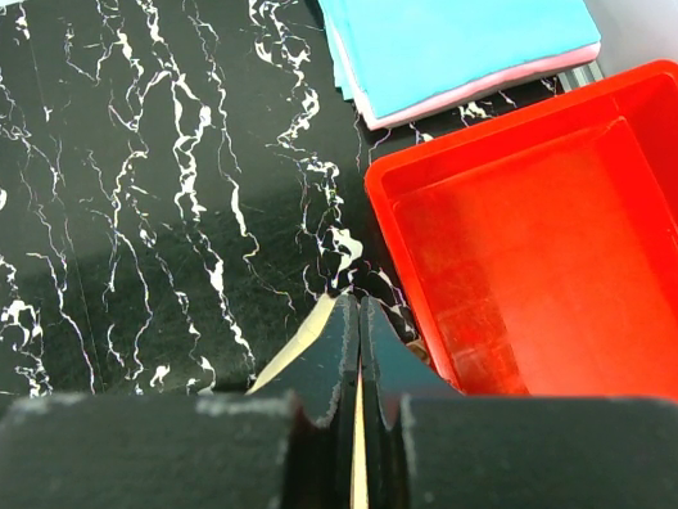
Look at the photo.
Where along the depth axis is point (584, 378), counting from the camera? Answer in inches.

17.6in

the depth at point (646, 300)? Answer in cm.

45.4cm

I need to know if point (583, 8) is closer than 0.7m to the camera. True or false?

true

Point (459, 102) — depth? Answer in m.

0.467m

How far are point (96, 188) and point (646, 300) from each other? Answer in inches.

21.1in

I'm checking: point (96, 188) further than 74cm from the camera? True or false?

false

